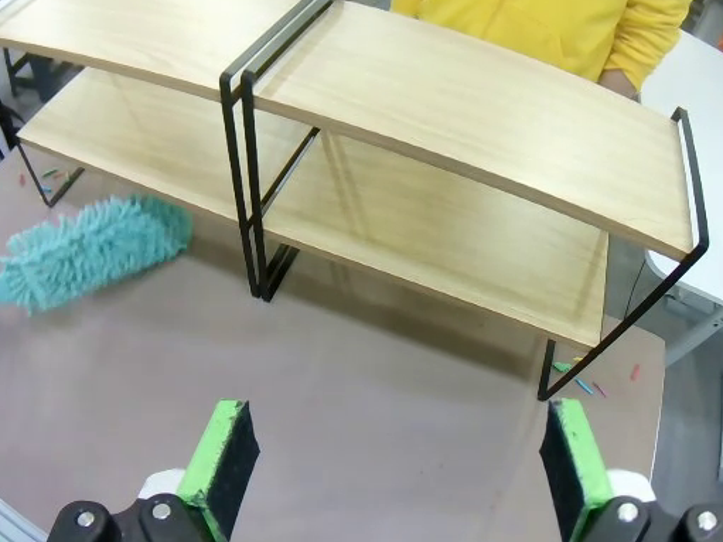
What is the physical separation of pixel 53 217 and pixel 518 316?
708 millimetres

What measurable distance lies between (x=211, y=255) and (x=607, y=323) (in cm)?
58.1

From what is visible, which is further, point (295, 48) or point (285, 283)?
point (285, 283)

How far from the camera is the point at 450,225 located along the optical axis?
1.881 ft

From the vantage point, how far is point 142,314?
2.131 ft

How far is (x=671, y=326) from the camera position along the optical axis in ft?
5.110

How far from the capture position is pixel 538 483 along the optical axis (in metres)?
0.571

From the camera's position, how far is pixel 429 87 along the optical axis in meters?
0.423

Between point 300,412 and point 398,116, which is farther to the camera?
point 300,412

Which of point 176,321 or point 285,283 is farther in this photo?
point 285,283

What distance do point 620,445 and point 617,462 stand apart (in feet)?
0.083

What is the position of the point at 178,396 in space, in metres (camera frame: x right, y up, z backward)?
(-0.229, -0.156, -0.596)

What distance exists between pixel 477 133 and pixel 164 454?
1.625 feet

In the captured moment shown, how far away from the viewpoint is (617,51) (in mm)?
666

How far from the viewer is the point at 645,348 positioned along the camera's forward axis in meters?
0.687

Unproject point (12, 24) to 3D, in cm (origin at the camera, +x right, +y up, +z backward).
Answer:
(-42.2, 29.1, -45.5)

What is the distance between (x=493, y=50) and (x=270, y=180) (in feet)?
0.951

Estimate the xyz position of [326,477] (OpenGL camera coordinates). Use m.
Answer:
(-0.043, -0.241, -0.563)

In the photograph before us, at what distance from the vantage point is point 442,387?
0.637 m

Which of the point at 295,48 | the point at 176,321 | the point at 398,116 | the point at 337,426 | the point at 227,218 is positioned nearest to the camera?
the point at 398,116

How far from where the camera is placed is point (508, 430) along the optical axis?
0.610 m

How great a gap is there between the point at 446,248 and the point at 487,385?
20.7cm

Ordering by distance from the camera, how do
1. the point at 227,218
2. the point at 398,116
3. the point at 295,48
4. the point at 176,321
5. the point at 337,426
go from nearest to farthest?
the point at 398,116
the point at 295,48
the point at 227,218
the point at 337,426
the point at 176,321
